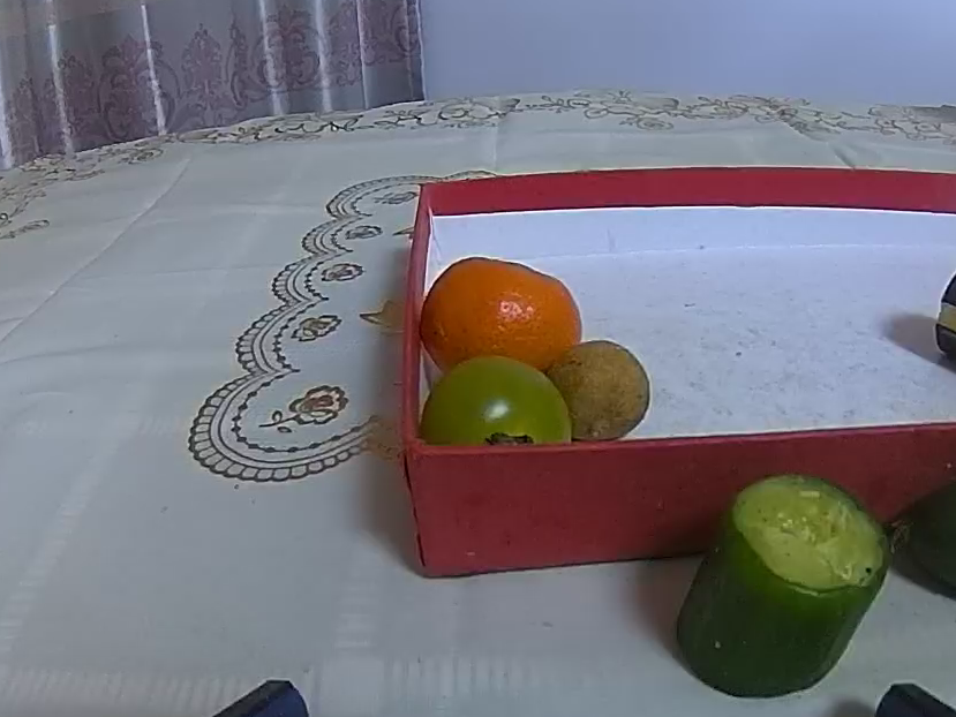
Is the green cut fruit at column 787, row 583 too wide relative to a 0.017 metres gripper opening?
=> Yes.
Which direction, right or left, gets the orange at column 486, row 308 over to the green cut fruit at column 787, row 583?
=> Right.
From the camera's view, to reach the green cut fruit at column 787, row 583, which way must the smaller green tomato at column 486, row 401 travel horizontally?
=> Right.
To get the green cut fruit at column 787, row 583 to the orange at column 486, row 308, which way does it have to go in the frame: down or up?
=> Up.
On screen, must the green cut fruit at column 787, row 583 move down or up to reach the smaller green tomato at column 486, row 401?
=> Up.
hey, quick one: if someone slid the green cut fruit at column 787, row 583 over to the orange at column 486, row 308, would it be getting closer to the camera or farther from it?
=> Farther.
